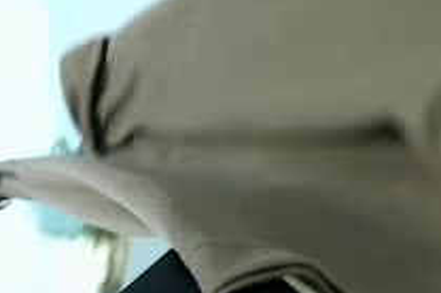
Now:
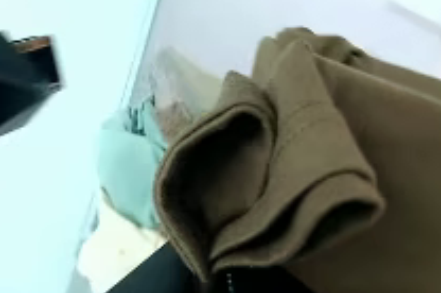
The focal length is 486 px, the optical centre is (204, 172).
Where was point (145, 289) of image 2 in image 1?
on the gripper
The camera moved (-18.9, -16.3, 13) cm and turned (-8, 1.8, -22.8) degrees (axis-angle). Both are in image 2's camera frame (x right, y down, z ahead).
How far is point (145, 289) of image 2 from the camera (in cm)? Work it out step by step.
Same point in image 1: it moves with the camera, so can't triangulate
Depth ≈ 13.9 cm
